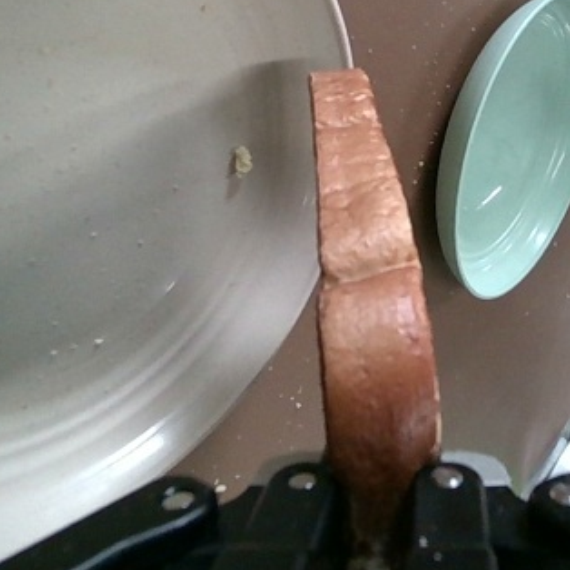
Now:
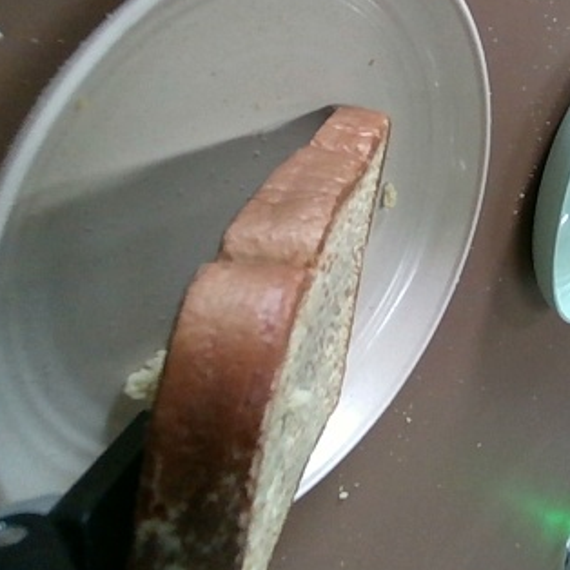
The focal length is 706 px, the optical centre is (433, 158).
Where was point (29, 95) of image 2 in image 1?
out of view
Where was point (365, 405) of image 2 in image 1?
[222, 391]
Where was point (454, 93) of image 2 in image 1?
[310, 44]
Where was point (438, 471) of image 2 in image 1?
hidden
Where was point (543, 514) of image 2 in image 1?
hidden
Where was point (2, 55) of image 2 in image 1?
out of view
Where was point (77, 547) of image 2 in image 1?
on the gripper
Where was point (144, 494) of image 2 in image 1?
on the gripper
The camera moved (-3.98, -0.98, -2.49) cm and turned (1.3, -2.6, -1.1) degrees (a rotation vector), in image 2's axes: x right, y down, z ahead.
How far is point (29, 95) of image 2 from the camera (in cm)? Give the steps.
Same point in image 1: out of view, so can't triangulate
Depth ≈ 16.0 cm
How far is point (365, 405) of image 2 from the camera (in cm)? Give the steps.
Same point in image 1: (222, 391)
Lens distortion: small
Without the rotation = (222, 391) rotated by (-1.3, 2.6, 1.1) degrees = (250, 402)
Shift in x = 250 - 365 = -115 px
Pixels from centre = 250 - 433 = -183 px
Depth = (focal length × move right - pixels from centre × move ahead) / shift = (706 × (-3.98) - (-183) × (-2.49)) / (-115) = (-2809.88 - 455.67) / (-115) = -3265.55 / (-115) = 28.4 cm
